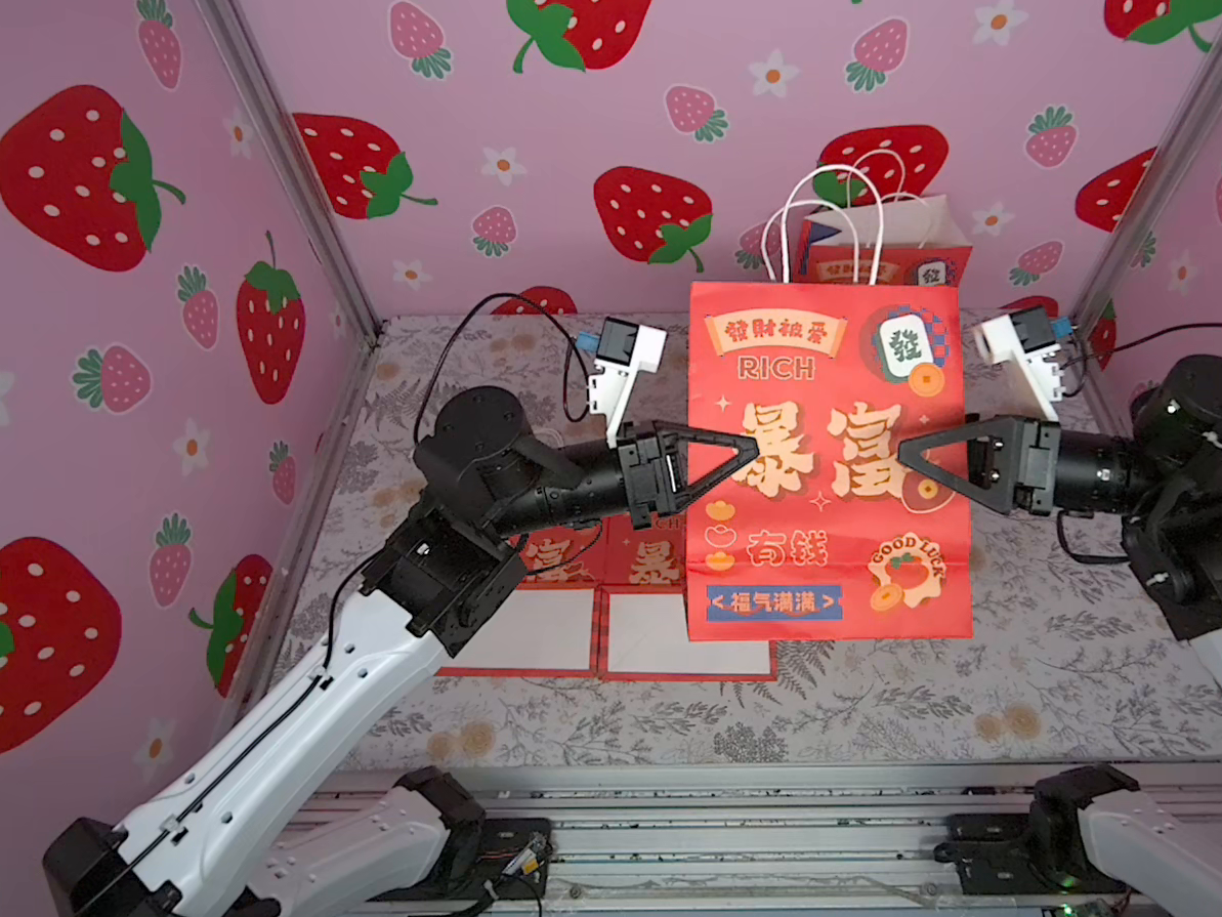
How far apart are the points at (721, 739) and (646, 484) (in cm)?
46.2
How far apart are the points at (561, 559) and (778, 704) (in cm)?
32.3
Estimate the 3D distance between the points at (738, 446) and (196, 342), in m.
0.666
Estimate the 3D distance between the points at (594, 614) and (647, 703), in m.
0.120
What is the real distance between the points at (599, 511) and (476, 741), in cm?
45.4
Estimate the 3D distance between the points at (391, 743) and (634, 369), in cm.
58.1
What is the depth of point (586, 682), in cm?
87.1
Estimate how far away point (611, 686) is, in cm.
86.9
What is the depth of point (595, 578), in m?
0.948
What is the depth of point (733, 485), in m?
0.561
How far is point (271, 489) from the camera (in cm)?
100.3
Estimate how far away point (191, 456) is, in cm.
83.4
